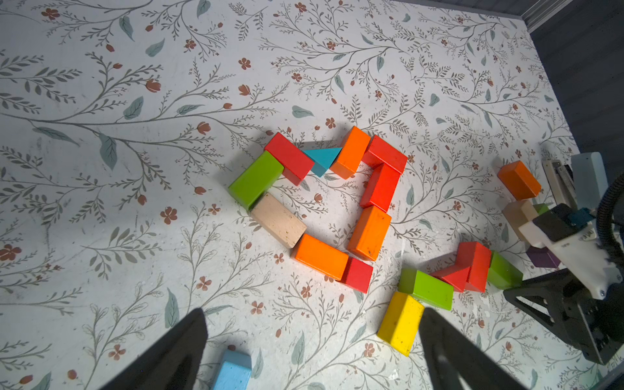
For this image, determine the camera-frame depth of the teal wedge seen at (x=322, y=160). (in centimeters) approx. 27.7 centimeters
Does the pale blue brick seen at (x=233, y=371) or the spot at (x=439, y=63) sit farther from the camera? the spot at (x=439, y=63)
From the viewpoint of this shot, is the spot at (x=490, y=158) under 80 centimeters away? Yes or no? yes
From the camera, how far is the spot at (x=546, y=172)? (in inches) approx. 17.4 inches
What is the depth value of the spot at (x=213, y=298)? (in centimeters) approx. 23.4 centimeters
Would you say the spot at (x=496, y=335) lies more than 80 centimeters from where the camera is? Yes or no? no
